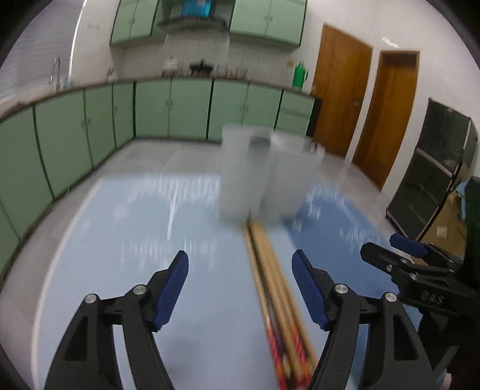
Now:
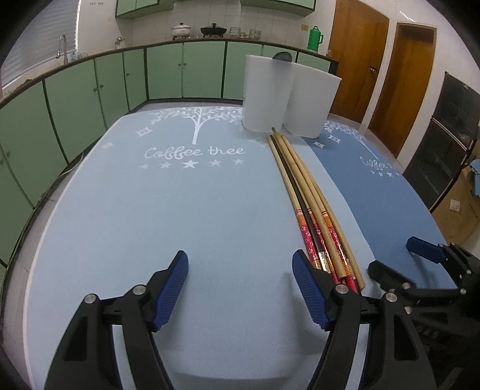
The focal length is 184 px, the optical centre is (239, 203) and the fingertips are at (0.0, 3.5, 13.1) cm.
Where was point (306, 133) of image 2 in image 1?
[285, 209]
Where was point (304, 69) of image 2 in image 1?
[282, 151]
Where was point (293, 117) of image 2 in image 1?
[272, 193]
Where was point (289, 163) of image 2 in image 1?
[262, 262]
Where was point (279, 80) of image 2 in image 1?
[256, 166]
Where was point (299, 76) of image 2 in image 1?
[277, 159]
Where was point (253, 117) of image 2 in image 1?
[229, 201]
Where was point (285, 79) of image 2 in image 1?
[262, 165]
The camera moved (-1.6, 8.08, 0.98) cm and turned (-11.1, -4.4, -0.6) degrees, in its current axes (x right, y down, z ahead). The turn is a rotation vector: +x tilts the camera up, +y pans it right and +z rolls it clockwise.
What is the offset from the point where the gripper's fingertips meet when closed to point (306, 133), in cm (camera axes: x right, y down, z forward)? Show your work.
In image 1: (285, 209)
Lens distortion: too large to triangulate
Depth by eye ≈ 28.7 cm
Right of the camera ≈ 11.6 cm
Down from the camera ≈ -12.2 cm
From the fingertips = (right, down, depth) − fingertips = (11.6, -12.2, 28.7) − (0.0, 3.5, 13.1) = (11.6, -15.7, 15.6) cm
Between the fingers? no
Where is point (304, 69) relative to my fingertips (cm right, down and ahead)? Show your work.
In image 1: (282, 151)
Lens distortion: too large to triangulate
Depth by eye ≈ 20.0 cm
Right of the camera ≈ 9.3 cm
Down from the camera ≈ -19.2 cm
From the fingertips = (right, down, depth) − fingertips = (9.3, -19.2, 20.0) − (0.0, 3.5, 13.1) = (9.3, -22.7, 6.9) cm
Between the fingers? no
